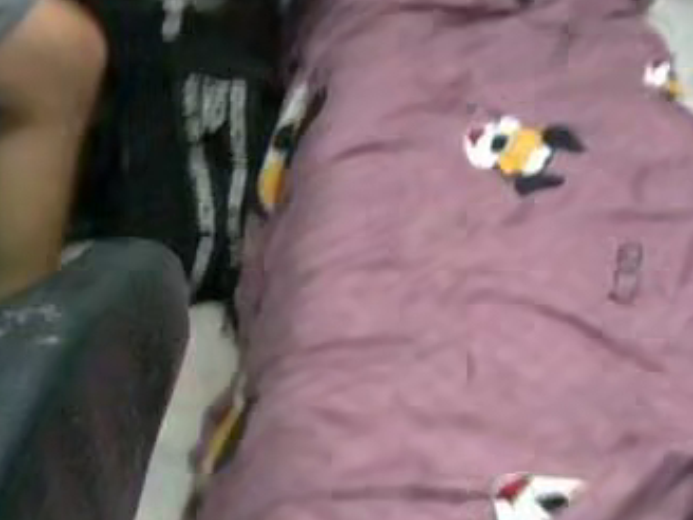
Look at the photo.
Question: What depth does the camera see the point at 501,113 at, in centimeters? Digits only.
Answer: 90.7

Question: What's the distance from my viewpoint to the point at 628,466, in centimeters? Digits only.
Answer: 44.6

Question: which one closer to camera, the point at 205,250 or the point at 489,53?
Answer: point at 489,53

Question: Depth comparison between the point at 615,178 and the point at 535,322: which is farther?
Answer: point at 615,178

Question: how far apart the point at 489,53 and the point at 501,113
Use centimeters. Digits only.
Answer: 15.0

Question: Tell me how far into the scene the point at 670,134 sits, measured from the camera. Use centimeters. Digits only.
Answer: 91.4

